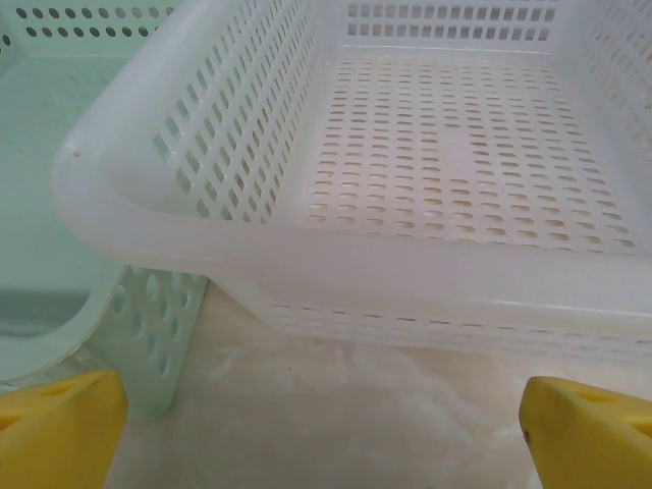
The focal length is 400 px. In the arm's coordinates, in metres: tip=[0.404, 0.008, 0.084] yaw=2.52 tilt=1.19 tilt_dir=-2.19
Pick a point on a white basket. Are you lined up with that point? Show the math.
White basket: at (401, 140)
Where the gripper would land if it went straight down: (322, 471)
Error right in the image: about 0.054 m
Error up in the image: about 0.202 m
Image right, in the arm's axes = (cos(yaw), sin(yaw)) = (cos(2.52), sin(2.52)) = (-0.813, 0.582)
Image up, in the arm's axes = (-sin(yaw), cos(yaw)) = (-0.582, -0.813)
Move = error right * image right + error up * image up = 0.054 * (-0.813, 0.582) + 0.202 * (-0.582, -0.813) = (-0.161, -0.133) m
Target = tip + move = (0.404, 0.008) + (-0.161, -0.133) = (0.243, -0.125) m
Distance to move = sqrt((-0.161)^2 + (-0.133)^2) = 0.209 m
Lined up (within 0.02 m)? 0.209 >= 0.02, so no
